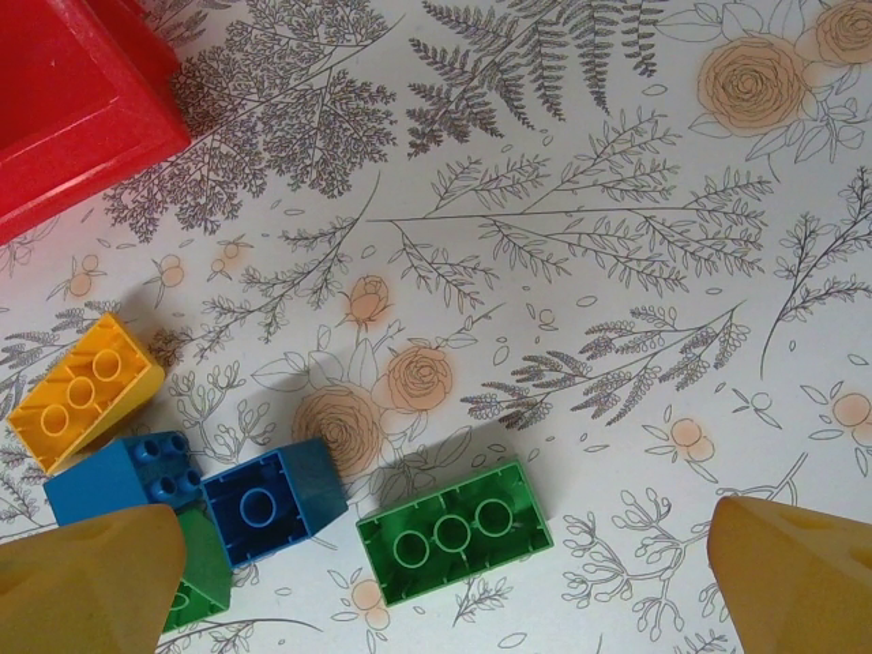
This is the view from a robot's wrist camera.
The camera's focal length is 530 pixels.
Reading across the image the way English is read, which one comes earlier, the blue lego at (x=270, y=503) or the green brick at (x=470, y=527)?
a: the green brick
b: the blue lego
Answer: b
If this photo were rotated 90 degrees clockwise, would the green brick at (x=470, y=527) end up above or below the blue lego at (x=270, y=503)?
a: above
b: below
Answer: b
